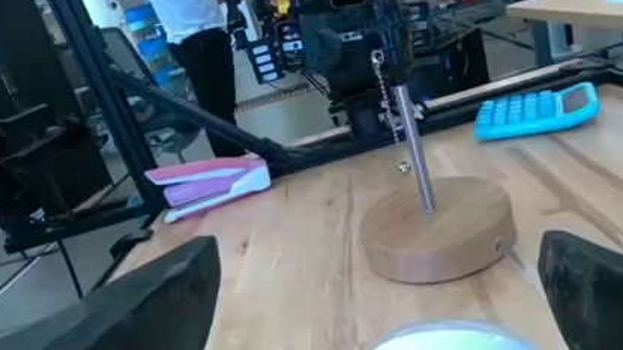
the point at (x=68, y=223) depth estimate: 871 mm
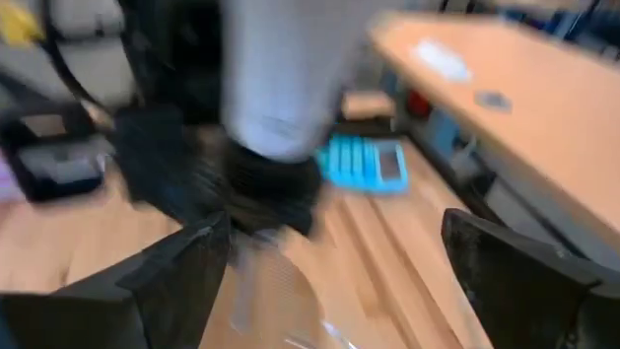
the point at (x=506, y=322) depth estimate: 76 mm
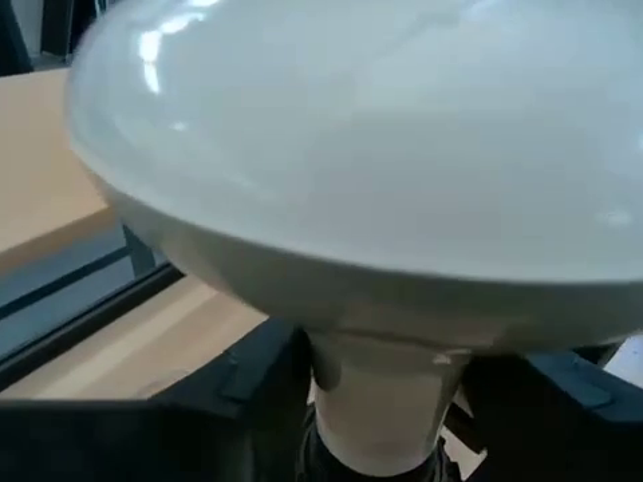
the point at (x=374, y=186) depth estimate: 54 mm
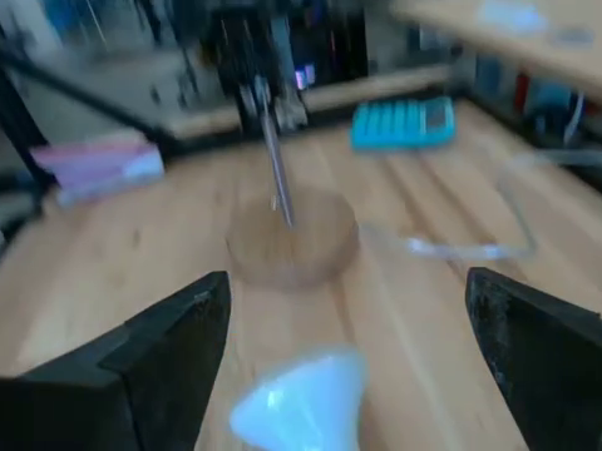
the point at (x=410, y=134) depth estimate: 584 mm
